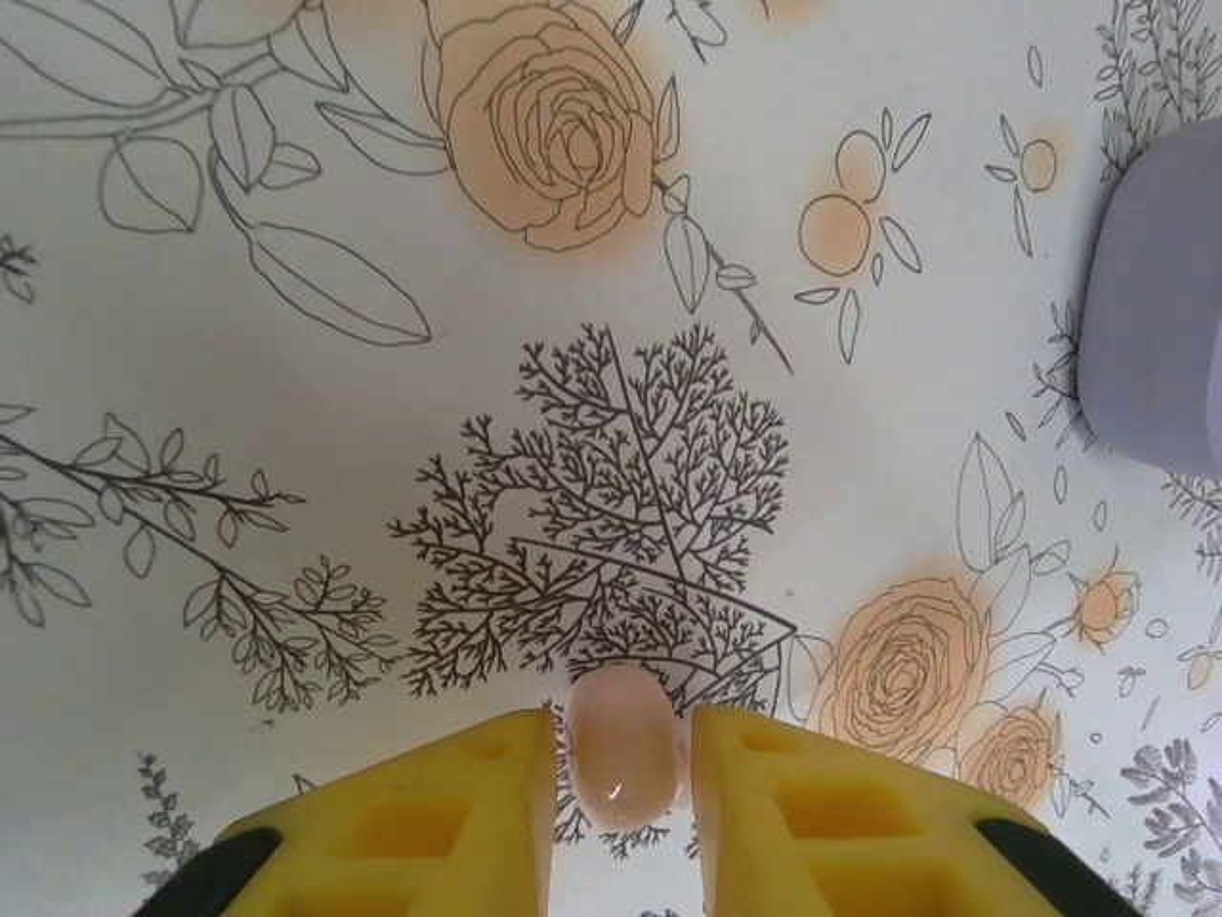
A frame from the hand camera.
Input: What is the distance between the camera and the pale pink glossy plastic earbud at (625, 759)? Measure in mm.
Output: Around 98 mm.
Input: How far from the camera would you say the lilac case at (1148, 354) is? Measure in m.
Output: It's roughly 0.117 m from the lens.
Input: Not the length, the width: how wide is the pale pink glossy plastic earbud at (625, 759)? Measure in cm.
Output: It measures about 1.5 cm.
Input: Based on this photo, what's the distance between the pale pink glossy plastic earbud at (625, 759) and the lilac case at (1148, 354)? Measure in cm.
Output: Estimated: 10.2 cm.
